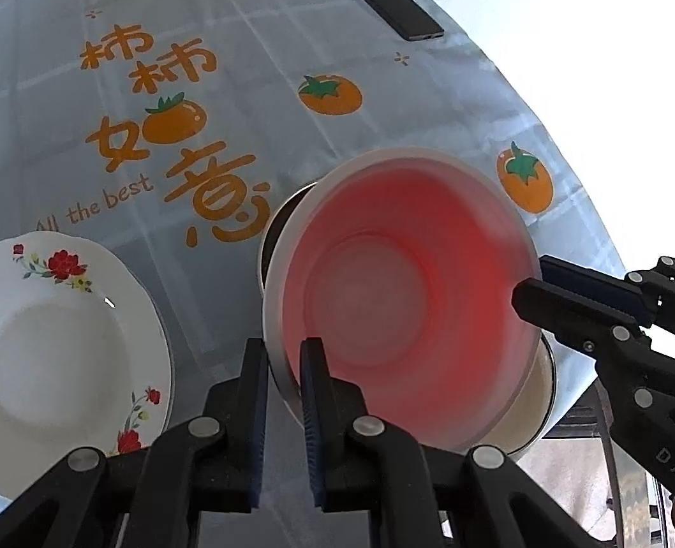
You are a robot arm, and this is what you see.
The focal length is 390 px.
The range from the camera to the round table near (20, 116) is 25 centimeters.
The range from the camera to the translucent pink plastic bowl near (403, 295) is 19 centimeters.
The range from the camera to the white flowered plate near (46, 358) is 20 centimeters.
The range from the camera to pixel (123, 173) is 27 centimeters.
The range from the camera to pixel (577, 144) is 131 centimeters.
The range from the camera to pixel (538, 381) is 27 centimeters.
